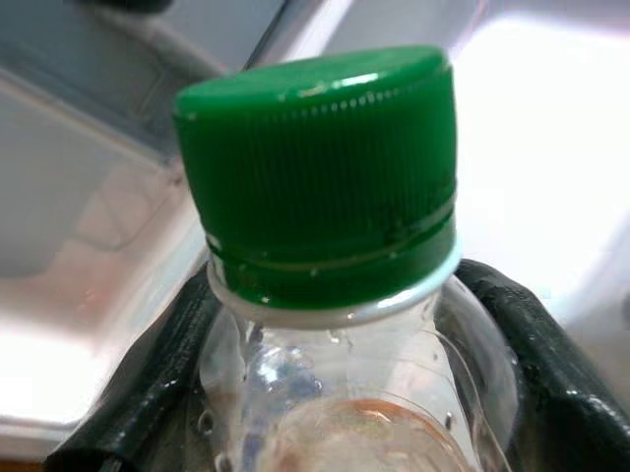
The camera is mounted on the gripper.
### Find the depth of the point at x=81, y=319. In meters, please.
0.373 meters

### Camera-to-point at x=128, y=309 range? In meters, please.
0.365 meters

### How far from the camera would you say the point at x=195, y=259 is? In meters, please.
0.288 meters

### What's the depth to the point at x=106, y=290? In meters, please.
0.420 meters

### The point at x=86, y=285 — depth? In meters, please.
0.419 meters

